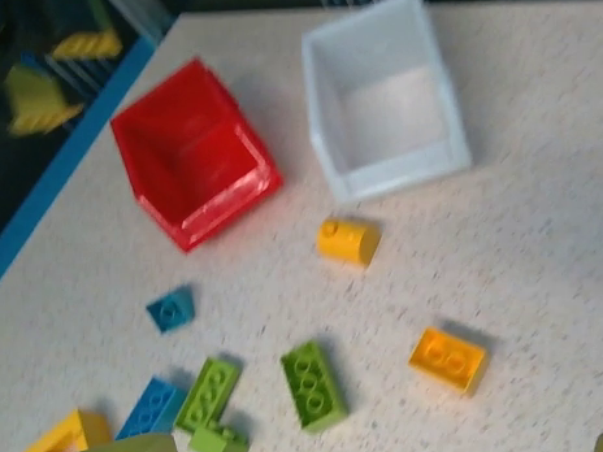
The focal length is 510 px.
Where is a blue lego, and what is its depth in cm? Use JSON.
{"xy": [156, 409], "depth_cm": 42.5}
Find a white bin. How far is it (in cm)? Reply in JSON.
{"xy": [384, 114], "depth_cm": 51.6}
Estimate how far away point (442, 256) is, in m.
0.420
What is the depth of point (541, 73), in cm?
47.1
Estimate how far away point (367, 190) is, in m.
0.436
